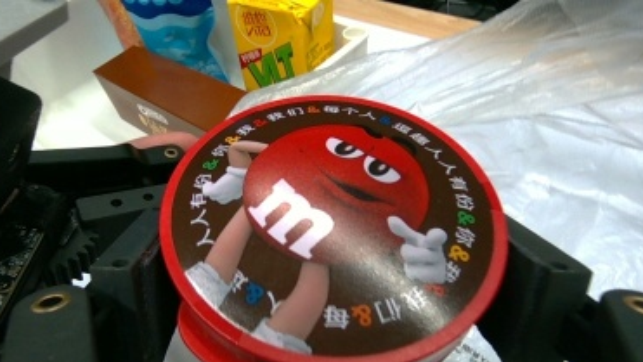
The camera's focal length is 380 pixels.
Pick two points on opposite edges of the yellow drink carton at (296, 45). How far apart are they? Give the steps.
Actual size: about 7.4 cm
Edge pixels: (236, 45), (335, 45)
Apparent size = 335 - 236 = 99 px
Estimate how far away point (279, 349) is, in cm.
6.3
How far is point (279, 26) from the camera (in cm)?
25.2
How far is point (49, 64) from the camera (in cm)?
37.8
